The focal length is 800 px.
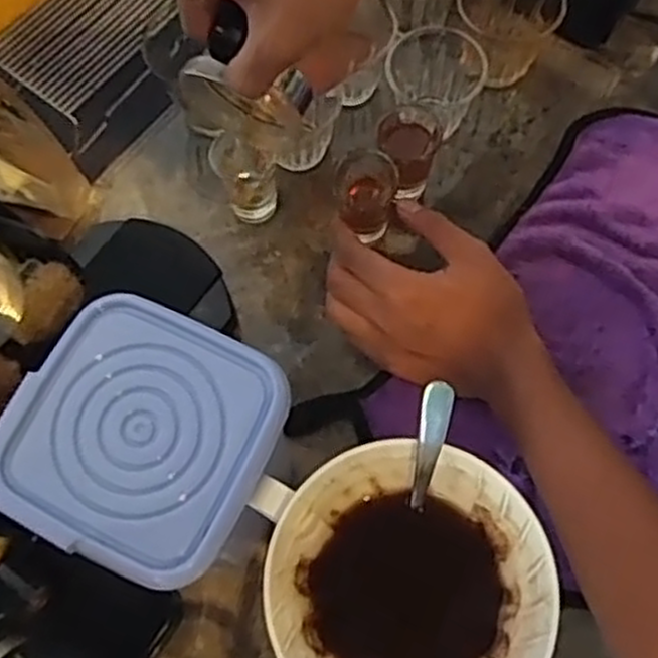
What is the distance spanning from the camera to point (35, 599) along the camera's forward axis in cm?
33.0

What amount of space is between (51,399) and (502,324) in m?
0.27

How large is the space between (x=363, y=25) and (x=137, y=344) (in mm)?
256

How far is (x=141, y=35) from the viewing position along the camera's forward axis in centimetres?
57.3

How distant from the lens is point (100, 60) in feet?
1.87

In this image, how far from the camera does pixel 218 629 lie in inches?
19.20

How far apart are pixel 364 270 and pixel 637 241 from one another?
20.0cm

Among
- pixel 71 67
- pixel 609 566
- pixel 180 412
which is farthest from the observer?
pixel 71 67

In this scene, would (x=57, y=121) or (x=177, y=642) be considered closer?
(x=177, y=642)

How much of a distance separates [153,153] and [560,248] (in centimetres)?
30.8

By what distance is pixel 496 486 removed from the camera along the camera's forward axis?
1.109ft

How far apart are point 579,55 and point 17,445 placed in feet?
1.67

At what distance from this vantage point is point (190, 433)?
0.34 m

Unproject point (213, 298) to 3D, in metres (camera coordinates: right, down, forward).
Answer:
(-0.078, -0.022, 0.534)

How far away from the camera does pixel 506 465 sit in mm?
512

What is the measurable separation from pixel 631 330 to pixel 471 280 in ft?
0.40

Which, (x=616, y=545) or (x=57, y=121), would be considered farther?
(x=57, y=121)

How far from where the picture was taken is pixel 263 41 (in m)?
0.35

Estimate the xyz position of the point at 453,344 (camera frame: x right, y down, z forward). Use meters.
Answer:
(0.075, 0.008, 0.485)

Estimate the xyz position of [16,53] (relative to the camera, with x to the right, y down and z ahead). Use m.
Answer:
(-0.235, -0.208, 0.582)

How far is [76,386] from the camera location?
0.34 metres

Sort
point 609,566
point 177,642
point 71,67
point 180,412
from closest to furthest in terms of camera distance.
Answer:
point 180,412
point 609,566
point 177,642
point 71,67

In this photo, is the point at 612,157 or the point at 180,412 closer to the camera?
the point at 180,412
